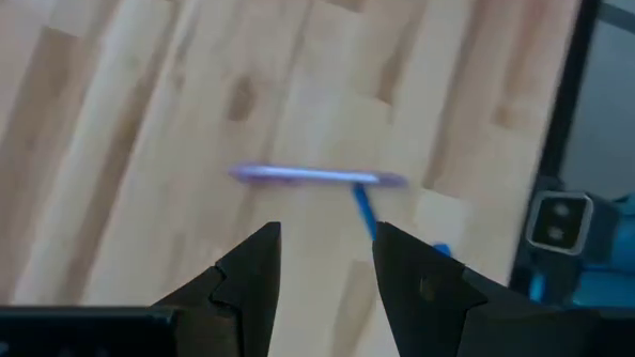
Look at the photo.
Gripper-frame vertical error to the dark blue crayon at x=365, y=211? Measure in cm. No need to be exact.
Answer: down 6
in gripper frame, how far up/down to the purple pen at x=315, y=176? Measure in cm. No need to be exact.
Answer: down 3
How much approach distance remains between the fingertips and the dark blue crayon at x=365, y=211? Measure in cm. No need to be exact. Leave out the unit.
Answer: 15
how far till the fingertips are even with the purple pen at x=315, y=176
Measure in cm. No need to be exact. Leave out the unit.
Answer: 15
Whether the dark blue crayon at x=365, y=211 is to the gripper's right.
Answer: Yes.
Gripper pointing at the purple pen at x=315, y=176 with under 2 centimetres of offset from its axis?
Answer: No.
